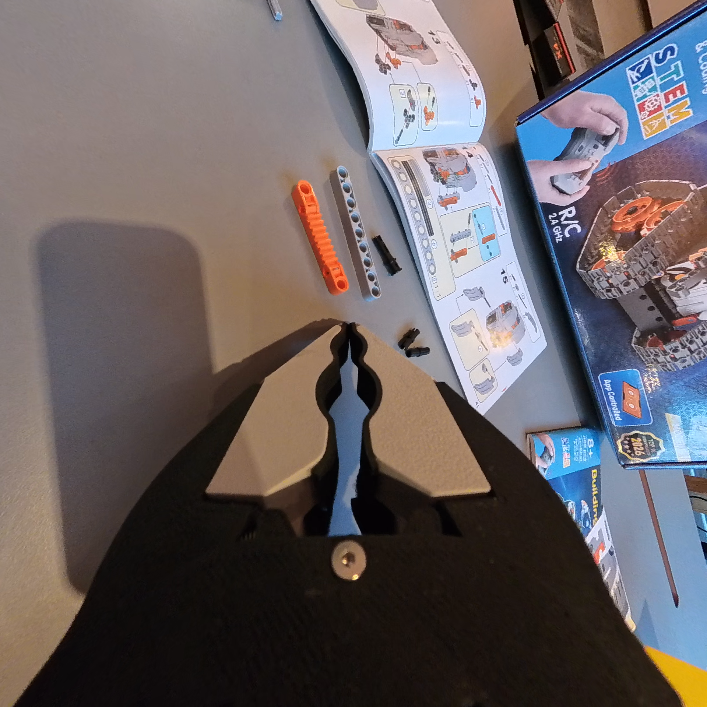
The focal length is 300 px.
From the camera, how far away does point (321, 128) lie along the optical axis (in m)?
0.16

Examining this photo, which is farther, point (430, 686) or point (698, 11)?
point (698, 11)

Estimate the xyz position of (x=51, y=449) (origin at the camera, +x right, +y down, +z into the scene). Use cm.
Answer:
(-9.3, 3.0, 9.2)

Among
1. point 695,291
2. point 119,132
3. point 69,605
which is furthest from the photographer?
point 695,291

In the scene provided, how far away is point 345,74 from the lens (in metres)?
0.17

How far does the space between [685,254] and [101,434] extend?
1.167 ft

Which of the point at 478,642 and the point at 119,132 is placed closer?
the point at 478,642

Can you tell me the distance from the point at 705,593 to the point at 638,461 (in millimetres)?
453

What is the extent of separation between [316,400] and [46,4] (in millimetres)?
165

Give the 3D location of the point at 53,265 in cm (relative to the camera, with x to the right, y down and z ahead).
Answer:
(-9.8, -2.9, 9.7)

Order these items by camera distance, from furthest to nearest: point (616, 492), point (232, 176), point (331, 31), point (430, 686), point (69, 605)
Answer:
point (616, 492) → point (331, 31) → point (232, 176) → point (69, 605) → point (430, 686)

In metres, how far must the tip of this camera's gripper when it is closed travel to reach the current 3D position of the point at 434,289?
0.07

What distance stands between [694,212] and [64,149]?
35.1 cm

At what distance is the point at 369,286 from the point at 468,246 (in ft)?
0.33

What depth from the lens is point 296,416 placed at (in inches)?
3.29

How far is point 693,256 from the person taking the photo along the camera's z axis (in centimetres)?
21.1

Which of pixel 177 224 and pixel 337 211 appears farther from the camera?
pixel 337 211

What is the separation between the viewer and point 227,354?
12.3 centimetres

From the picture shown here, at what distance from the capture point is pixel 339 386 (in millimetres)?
110

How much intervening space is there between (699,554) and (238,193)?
2.594 ft

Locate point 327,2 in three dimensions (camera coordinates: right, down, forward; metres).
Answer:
(-0.014, -0.193, 0.163)

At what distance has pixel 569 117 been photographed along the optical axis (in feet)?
0.72

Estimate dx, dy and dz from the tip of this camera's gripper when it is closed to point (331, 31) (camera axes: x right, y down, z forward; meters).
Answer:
(-0.010, -0.161, 0.007)

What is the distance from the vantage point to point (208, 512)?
61 mm

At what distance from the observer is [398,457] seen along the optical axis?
0.07m

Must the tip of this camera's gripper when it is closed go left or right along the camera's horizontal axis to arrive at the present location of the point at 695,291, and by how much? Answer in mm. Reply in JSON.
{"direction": "right", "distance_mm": 251}

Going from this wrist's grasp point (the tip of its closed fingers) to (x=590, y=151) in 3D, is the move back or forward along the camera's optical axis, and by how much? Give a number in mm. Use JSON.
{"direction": "forward", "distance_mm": 67}
